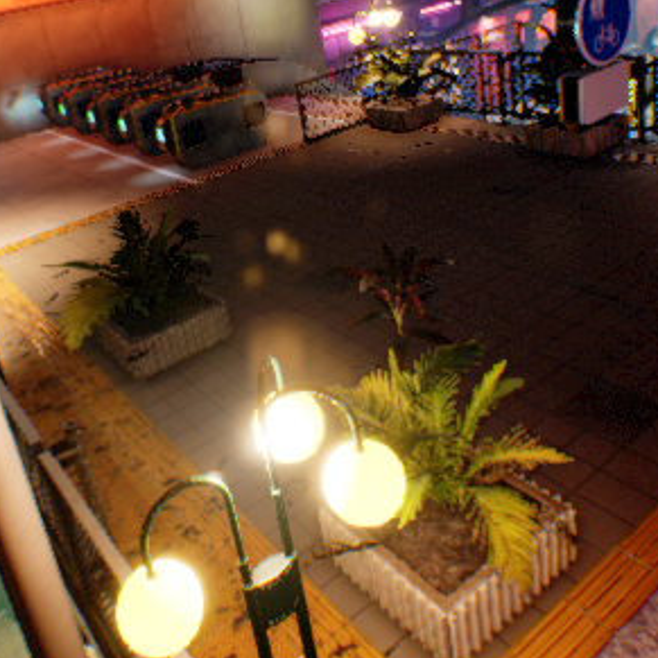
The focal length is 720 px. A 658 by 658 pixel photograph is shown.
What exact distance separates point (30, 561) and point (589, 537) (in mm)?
3301

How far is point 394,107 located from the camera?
13.0 meters

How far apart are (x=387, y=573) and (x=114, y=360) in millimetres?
4114

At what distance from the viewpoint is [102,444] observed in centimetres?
623

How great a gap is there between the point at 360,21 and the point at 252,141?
17.8m

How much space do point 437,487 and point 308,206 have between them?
6676mm

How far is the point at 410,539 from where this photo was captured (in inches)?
175

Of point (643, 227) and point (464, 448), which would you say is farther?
point (643, 227)

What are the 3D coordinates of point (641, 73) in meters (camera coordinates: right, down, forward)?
(4.31, -3.59, 9.88)

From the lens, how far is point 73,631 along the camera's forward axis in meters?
3.41

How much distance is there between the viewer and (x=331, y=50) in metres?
28.2

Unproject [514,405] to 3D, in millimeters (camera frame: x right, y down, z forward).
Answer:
(1424, 536, 5995)

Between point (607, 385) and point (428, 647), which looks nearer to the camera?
point (428, 647)

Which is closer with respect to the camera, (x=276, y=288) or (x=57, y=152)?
(x=276, y=288)

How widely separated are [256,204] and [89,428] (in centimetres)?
522

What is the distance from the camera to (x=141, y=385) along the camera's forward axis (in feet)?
22.8

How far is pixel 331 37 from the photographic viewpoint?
91.6 ft

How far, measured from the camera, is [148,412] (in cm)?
655

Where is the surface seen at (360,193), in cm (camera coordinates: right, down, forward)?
(45, -205, 1056)

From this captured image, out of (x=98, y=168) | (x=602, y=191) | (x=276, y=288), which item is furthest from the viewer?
(x=98, y=168)

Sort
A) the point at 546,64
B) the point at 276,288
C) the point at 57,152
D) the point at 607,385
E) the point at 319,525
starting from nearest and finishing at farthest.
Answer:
the point at 319,525
the point at 607,385
the point at 276,288
the point at 546,64
the point at 57,152

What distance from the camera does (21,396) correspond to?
7030 millimetres

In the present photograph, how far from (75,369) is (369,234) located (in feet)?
13.0
